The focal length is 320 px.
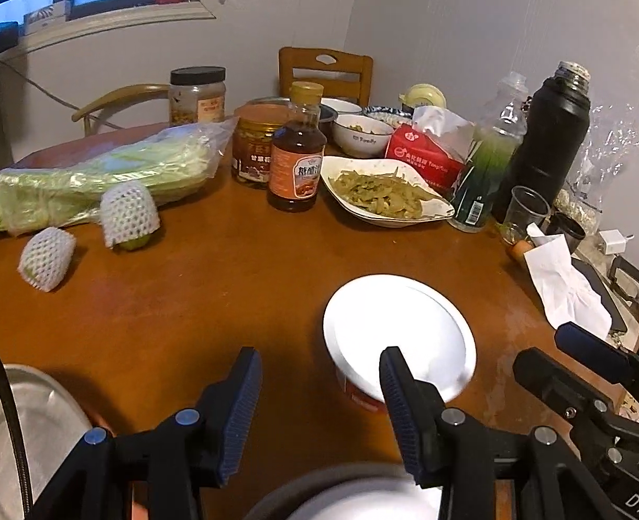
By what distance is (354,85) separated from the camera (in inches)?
47.48

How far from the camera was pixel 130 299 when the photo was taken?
0.25m

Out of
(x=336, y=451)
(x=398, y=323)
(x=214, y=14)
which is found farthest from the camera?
(x=214, y=14)

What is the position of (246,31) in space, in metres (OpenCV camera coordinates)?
(-0.301, -0.945, 1.060)

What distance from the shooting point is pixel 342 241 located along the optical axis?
0.36 meters

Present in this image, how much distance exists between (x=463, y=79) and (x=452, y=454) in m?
1.08

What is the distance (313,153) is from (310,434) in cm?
27.5

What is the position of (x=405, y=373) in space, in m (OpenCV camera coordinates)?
(0.028, 0.037, 0.099)

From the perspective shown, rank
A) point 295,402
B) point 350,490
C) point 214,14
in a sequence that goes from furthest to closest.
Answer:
1. point 214,14
2. point 295,402
3. point 350,490

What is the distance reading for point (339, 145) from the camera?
0.54 m

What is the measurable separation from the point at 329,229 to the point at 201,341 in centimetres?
19.8

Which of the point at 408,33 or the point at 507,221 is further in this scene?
the point at 408,33

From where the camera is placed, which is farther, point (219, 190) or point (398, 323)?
point (219, 190)

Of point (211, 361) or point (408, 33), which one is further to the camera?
point (408, 33)

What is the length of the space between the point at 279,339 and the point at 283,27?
137.8 centimetres

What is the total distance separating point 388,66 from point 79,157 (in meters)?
1.13

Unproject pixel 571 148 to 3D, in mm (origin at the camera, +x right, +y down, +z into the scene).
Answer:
(371, -169, 346)

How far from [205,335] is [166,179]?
17.7 cm

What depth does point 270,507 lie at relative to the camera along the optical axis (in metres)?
0.12

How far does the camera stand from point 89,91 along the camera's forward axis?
2.899ft

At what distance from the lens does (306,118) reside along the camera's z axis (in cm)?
32.6

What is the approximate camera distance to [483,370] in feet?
0.82

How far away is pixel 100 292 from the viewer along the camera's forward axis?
0.25m
